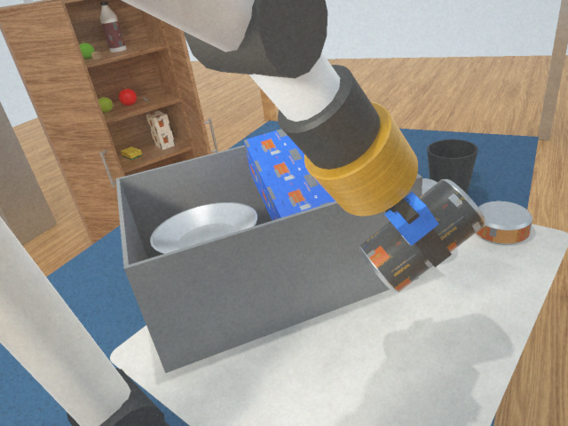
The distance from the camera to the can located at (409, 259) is 45.3 centimetres.
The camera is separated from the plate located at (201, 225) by 66.3 centimetres.
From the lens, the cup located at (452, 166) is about 75.3 centimetres away.
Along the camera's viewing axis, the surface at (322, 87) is 30.9 centimetres out.
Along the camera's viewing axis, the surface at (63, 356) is 32.9 centimetres out.
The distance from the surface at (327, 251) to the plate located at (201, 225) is 20.4 centimetres.
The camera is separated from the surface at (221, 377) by 54.9 centimetres.
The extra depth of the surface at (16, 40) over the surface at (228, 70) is 120.0 centimetres.
